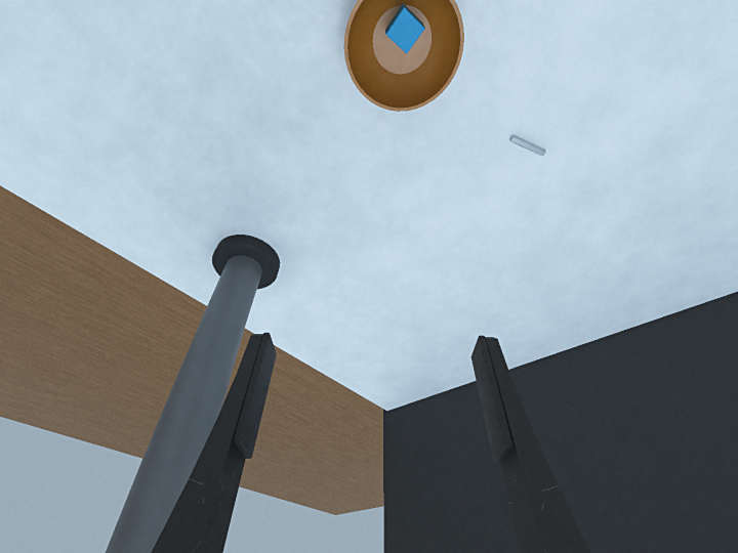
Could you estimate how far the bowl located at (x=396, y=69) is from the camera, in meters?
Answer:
About 0.332 m
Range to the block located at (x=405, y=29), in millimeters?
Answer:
About 290 mm
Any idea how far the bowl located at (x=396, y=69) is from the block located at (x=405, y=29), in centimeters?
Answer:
About 4.3 cm
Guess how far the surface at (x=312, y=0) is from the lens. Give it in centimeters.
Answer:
About 30.0 cm
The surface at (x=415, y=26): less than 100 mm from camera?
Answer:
No
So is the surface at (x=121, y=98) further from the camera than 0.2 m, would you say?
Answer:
Yes
